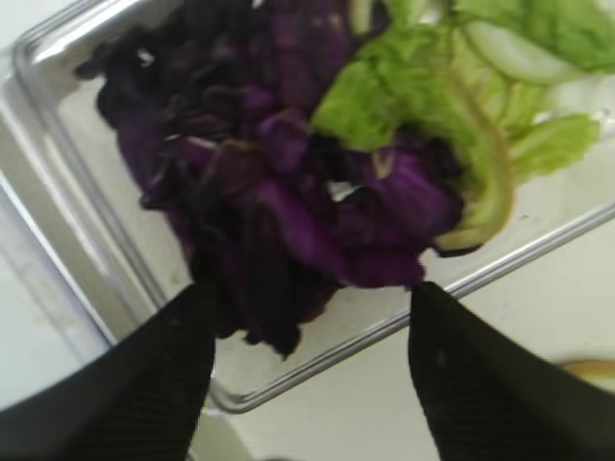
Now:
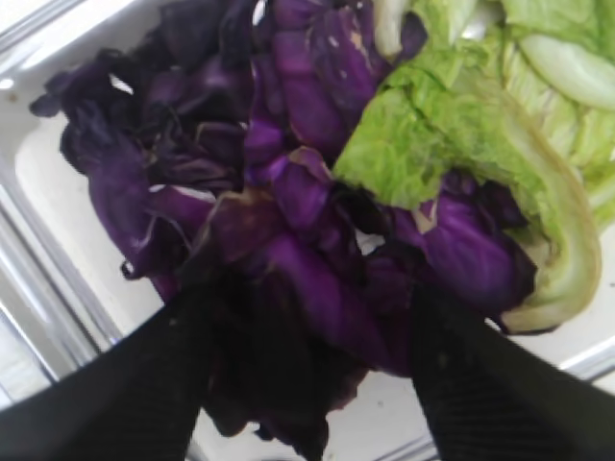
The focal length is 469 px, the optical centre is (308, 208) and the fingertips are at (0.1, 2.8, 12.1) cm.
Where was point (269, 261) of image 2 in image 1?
[257, 198]
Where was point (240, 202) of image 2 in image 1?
[237, 148]
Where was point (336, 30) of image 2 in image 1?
[321, 14]
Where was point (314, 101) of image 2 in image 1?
[299, 70]
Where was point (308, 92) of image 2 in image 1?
[295, 63]
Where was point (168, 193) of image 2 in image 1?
[180, 141]
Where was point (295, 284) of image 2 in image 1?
[277, 218]
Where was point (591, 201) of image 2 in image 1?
[511, 153]
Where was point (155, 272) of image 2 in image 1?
[166, 204]
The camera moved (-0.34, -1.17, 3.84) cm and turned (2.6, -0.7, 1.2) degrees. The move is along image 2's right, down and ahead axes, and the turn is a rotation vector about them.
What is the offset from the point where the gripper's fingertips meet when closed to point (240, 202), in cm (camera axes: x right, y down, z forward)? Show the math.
In image 1: (237, 148)
Lens distortion: small
Corrected for the turn = (237, 148) rotated by (-2.6, 0.7, -1.2) degrees = (242, 171)
Parallax in y = 171 - 202 = -31 px
Pixels from centre = 171 - 208 = -37 px
Depth = (focal length * move down - pixels from centre * move ahead) / parallax = (469 * (-1.17) - (-37) * 3.84) / (-31) = (-548.73 - (-142.08)) / (-31) = -406.65 / (-31) = 13.1 cm
Right of the camera = (x - centre x) * depth / focal length = (240 - 308) * 13.1 / 469 = -1.9 cm
Down from the camera = (y - centre y) * depth / focal length = (202 - 208) * 13.1 / 469 = -0.2 cm
Offset = (right, down, depth) - fingertips = (-1.9, -0.2, 13.1) - (0.1, 2.8, 12.1) = (-2.0, -3.0, 1.0) cm
Between the fingers? no
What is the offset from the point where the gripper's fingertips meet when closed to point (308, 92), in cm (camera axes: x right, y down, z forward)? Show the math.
In image 1: (295, 63)
Lens distortion: small
Corrected for the turn = (295, 63) rotated by (-2.6, 0.7, -1.2) degrees = (298, 86)
Parallax in x = 298 - 308 = -10 px
Pixels from centre = 298 - 308 = -10 px
Depth = (focal length * move right - pixels from centre * move ahead) / parallax = (469 * (-0.34) - (-10) * 3.84) / (-10) = (-159.46 - (-38.4)) / (-10) = -121.06 / (-10) = 12.1 cm
Right of the camera = (x - centre x) * depth / focal length = (308 - 308) * 12.1 / 469 = 0.0 cm
Down from the camera = (y - centre y) * depth / focal length = (92 - 208) * 12.1 / 469 = -3.0 cm
Offset = (right, down, depth) - fingertips = (0.0, -3.0, 12.1) - (0.1, 2.8, 12.1) = (-0.1, -5.8, 0.0) cm
Between the fingers? no
